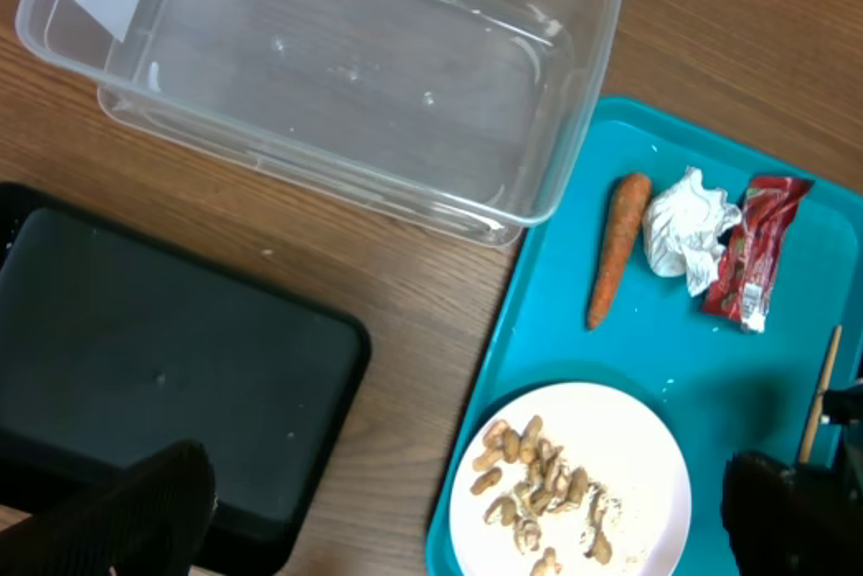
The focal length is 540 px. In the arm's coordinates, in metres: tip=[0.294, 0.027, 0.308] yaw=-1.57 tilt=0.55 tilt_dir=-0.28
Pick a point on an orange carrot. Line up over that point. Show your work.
Orange carrot: at (636, 187)
Going straight down, the gripper lands at: (397, 352)
Error right in the image ≈ 0.176 m
Error up in the image ≈ 0.128 m
Image right, in the arm's axes = (cos(yaw), sin(yaw)) = (cos(-1.57), sin(-1.57)) = (0.001, -1.000)
Image up, in the arm's axes = (-sin(yaw), cos(yaw)) = (1.000, 0.001)
Move = error right × image right + error up × image up = 0.176 × (0.001, -1.000) + 0.128 × (1.000, 0.001) = (0.128, -0.176) m
Target = tip + move = (0.294, 0.027) + (0.128, -0.176) = (0.422, -0.149) m
Length of the move = √(0.128² + (-0.176)²) = 0.218 m
Lined up before moving (within 0.02 m)? 0.218 ≥ 0.02, so no
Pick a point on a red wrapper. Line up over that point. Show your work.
Red wrapper: at (741, 289)
Going straight down, the gripper lands at: (397, 352)
Error right in the image ≈ 0.266 m
Error up in the image ≈ 0.052 m
Image right, in the arm's axes = (cos(yaw), sin(yaw)) = (cos(-1.57), sin(-1.57)) = (0.001, -1.000)
Image up, in the arm's axes = (-sin(yaw), cos(yaw)) = (1.000, 0.001)
Move = error right × image right + error up × image up = 0.266 × (0.001, -1.000) + 0.052 × (1.000, 0.001) = (0.052, -0.266) m
Target = tip + move = (0.294, 0.027) + (0.052, -0.266) = (0.346, -0.239) m
Length of the move = √(0.052² + (-0.266)²) = 0.271 m
Lined up before moving (within 0.02 m)? 0.271 ≥ 0.02, so no
